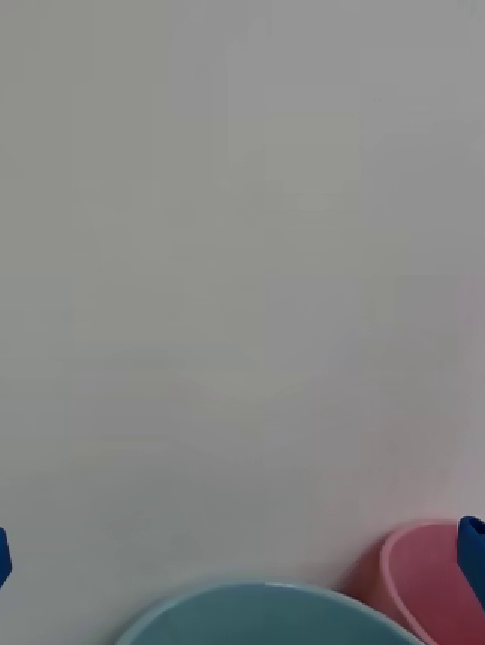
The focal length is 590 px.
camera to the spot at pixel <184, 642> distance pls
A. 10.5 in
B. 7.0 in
A.
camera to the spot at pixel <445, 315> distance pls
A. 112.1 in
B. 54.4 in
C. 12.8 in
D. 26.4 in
C.
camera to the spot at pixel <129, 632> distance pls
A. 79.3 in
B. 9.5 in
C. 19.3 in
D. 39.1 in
B.
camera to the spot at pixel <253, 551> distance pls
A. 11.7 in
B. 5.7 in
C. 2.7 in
A.
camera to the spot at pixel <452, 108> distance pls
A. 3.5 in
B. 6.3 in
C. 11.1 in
C.
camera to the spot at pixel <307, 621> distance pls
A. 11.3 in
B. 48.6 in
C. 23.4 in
A.
